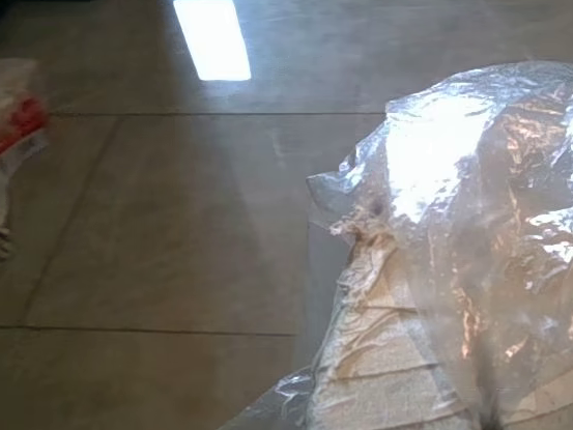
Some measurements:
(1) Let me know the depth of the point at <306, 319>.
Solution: 85.7 cm
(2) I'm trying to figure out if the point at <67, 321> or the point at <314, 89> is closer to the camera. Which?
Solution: The point at <67, 321>
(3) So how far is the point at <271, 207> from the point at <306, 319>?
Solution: 20.8 cm
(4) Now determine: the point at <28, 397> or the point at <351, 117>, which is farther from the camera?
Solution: The point at <351, 117>
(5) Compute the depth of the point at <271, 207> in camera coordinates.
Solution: 100.2 cm
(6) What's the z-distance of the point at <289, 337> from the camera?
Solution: 85.9 cm
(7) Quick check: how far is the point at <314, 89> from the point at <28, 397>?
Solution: 62.8 cm
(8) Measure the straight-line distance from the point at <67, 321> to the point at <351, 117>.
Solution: 51.4 cm
